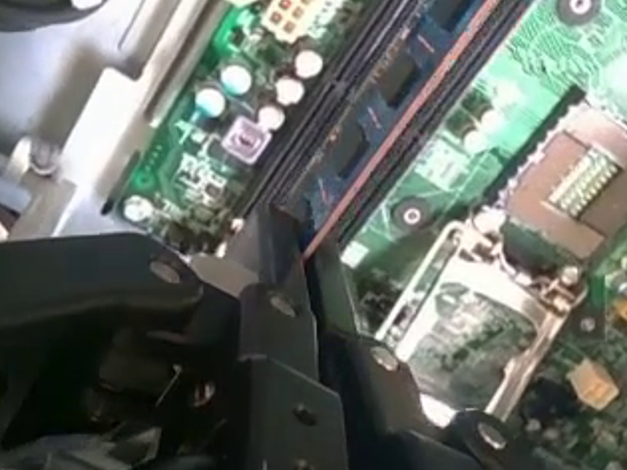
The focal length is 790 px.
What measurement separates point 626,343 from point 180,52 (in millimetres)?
177

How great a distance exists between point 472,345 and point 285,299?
16.2 centimetres

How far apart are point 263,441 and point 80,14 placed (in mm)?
173

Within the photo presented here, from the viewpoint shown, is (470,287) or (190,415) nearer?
(190,415)

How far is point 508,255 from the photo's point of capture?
255 mm

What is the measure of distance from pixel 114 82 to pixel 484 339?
147mm

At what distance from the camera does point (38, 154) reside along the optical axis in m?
0.23

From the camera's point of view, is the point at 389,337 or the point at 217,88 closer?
the point at 217,88

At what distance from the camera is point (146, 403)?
4.21 inches

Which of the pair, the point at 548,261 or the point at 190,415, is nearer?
the point at 190,415

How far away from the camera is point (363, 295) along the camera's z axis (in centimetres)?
26.1

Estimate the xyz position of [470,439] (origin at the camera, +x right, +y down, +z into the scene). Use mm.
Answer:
(22, 29, 112)

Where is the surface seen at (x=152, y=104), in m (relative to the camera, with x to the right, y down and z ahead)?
(-0.049, -0.039, 0.237)

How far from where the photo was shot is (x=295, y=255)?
143 millimetres

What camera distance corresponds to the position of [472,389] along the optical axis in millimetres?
278

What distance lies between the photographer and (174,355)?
106 mm

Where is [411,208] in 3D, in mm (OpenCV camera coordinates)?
(30, -8, 247)

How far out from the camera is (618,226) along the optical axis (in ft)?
0.82

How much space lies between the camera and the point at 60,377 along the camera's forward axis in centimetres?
9.8

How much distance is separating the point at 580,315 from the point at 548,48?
0.09m

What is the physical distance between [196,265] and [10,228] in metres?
0.13

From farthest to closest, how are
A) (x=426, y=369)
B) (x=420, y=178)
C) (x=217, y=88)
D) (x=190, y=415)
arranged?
(x=426, y=369) → (x=420, y=178) → (x=217, y=88) → (x=190, y=415)

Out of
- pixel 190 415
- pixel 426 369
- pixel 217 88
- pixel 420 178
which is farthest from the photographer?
pixel 426 369
